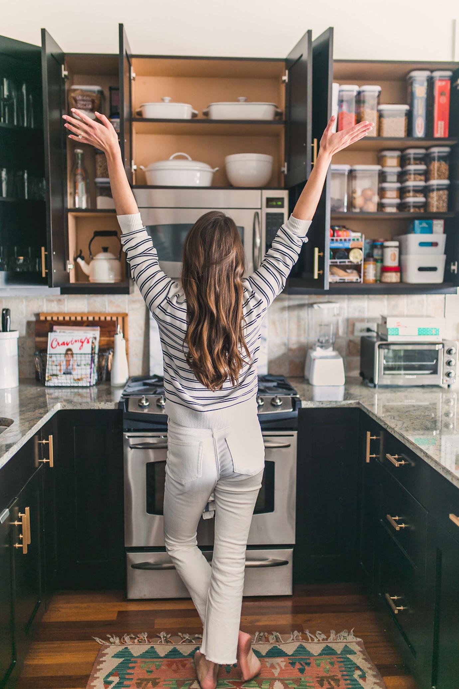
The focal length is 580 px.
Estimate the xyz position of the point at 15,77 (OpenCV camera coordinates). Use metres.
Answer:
(-0.98, -1.23, 2.69)

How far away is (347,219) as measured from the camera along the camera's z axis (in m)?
3.08

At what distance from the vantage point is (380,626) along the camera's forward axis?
235 centimetres

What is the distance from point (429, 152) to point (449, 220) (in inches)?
13.5

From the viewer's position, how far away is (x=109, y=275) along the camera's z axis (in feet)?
9.28

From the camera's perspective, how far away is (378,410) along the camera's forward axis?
2377 millimetres

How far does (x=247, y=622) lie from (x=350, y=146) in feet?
7.49

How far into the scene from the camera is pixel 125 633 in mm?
2320

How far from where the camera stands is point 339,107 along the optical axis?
2.80 m

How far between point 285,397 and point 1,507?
50.2 inches

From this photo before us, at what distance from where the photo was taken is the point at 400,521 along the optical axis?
2.04m

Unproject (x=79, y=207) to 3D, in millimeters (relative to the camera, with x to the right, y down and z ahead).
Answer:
(-721, -655, 2805)

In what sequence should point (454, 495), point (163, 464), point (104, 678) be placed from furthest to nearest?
point (163, 464) > point (104, 678) > point (454, 495)

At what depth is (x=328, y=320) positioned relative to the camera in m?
3.13

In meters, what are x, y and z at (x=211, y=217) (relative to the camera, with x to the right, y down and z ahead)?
(-0.05, -0.36, 1.64)

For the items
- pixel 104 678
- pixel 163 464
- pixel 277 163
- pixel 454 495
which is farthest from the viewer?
pixel 277 163

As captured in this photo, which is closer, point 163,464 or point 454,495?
point 454,495

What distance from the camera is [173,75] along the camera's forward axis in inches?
117

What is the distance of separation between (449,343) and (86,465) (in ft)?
5.82

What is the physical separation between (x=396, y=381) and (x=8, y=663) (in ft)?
6.43

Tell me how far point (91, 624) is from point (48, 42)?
2.44 meters

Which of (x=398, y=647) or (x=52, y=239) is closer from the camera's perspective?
(x=398, y=647)

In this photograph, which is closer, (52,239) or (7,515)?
(7,515)
